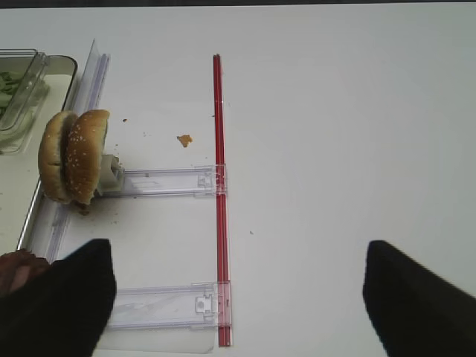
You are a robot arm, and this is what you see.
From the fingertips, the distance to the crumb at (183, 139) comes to 13.4 inches.
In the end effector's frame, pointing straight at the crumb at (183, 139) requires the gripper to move down.
